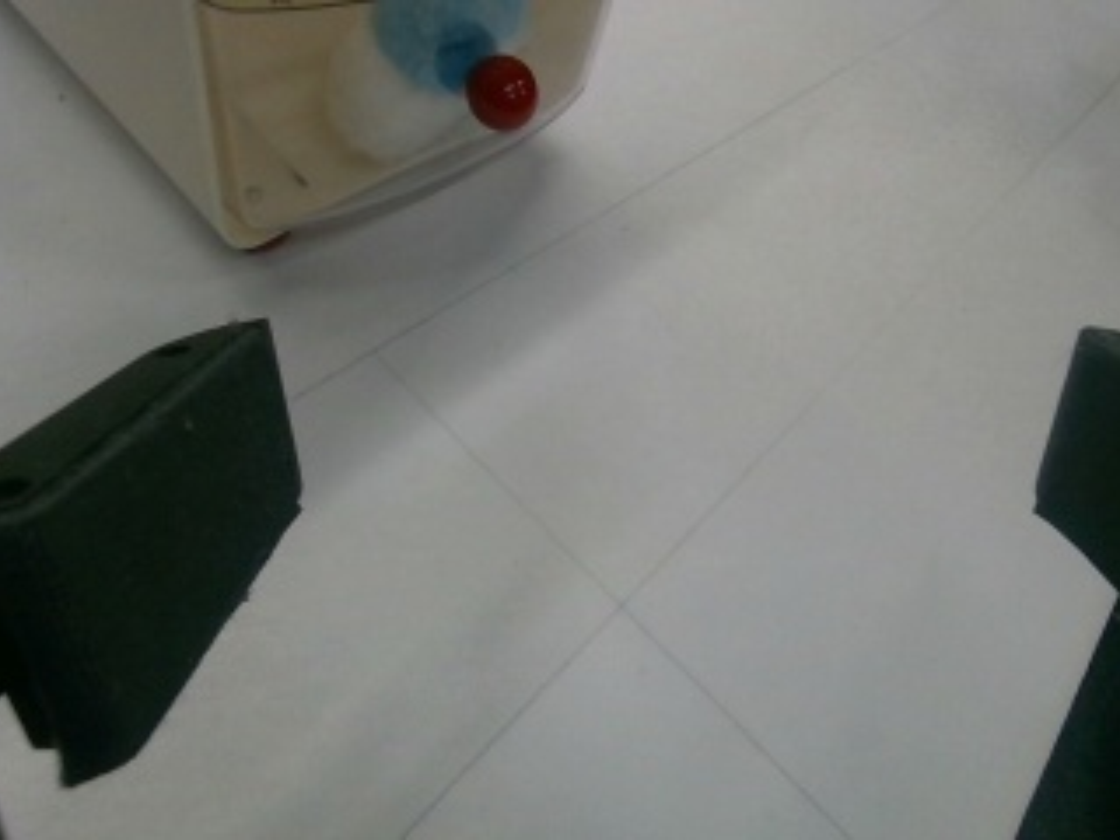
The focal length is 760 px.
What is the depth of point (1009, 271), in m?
0.300
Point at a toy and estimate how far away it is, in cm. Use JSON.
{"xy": [309, 106], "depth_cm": 17.1}
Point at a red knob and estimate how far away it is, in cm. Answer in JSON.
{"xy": [498, 78], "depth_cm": 17.8}
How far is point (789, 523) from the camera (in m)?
0.210
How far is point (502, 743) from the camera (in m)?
0.160
